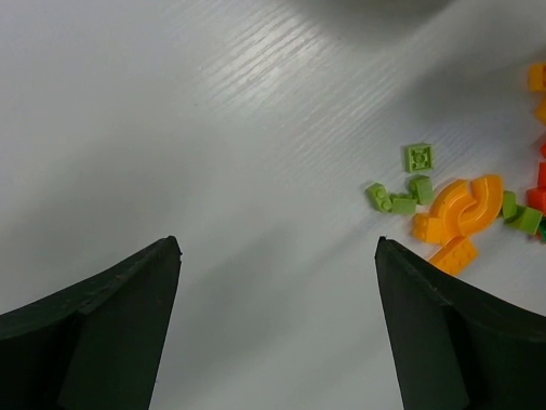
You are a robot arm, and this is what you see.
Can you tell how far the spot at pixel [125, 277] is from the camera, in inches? around 4.3 inches
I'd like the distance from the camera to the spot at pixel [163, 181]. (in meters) around 0.233 meters
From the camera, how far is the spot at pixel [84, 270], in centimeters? around 23.4 centimeters
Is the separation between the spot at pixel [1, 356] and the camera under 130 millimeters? yes
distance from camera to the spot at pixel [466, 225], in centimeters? around 26.2 centimeters
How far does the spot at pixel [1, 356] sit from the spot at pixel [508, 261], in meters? around 0.296 meters
